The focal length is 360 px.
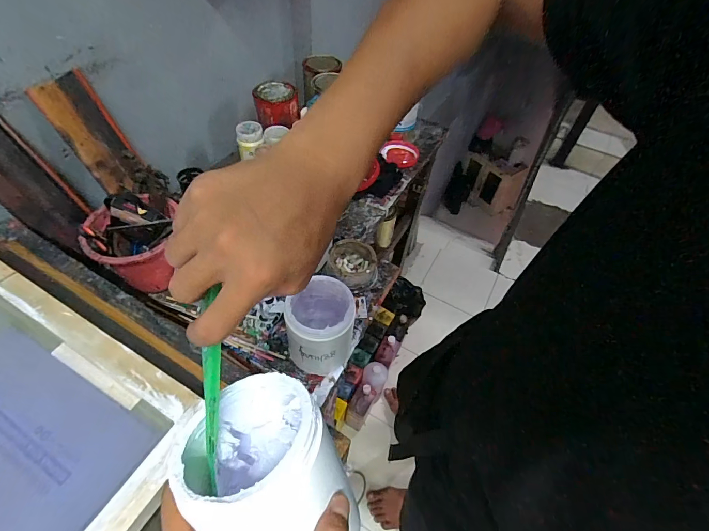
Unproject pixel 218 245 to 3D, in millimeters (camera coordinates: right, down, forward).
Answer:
(-70, -10, 184)

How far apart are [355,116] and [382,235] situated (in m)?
0.950

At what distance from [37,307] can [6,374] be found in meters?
0.077

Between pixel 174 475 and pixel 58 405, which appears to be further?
pixel 58 405

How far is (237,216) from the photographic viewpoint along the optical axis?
7.51 inches

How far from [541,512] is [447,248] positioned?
5.435 ft

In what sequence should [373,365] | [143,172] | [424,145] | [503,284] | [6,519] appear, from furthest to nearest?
[503,284], [373,365], [424,145], [143,172], [6,519]

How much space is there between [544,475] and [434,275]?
4.613ft

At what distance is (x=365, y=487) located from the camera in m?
1.164

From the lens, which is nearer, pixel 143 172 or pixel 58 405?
pixel 58 405

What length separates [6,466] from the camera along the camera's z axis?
342 millimetres

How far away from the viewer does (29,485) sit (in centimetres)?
33.6

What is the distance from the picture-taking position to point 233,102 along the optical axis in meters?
1.026

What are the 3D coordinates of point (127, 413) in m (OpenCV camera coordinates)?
(-0.245, 0.160, 0.384)

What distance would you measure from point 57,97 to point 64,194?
162 millimetres

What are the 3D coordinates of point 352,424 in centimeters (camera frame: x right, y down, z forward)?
(-0.8, 57.8, 128.8)

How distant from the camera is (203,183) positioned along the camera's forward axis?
199mm

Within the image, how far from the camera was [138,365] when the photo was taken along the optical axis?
1.244ft

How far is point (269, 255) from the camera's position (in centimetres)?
19.1

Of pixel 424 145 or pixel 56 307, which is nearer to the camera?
pixel 56 307

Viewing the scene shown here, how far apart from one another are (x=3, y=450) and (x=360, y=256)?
0.548 meters

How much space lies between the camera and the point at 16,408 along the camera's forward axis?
373mm

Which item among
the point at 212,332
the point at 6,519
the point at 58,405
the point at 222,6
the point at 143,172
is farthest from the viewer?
the point at 222,6
